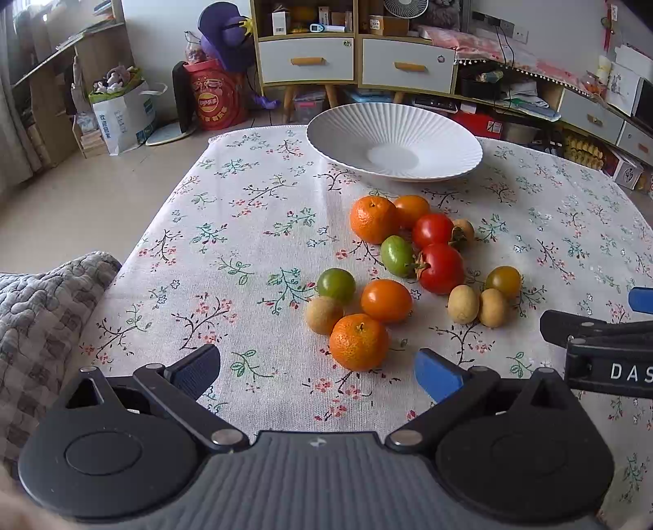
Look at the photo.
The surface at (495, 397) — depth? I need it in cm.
It's about 7.9 centimetres away.
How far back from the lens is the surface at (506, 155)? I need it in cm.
Roughly 36.7 centimetres.
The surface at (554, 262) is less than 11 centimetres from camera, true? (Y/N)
N
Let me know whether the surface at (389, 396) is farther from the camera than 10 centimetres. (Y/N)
Y
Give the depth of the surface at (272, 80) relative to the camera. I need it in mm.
I'd say 993 millimetres.
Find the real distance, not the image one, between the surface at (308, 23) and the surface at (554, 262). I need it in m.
They're about 1.218 metres apart.
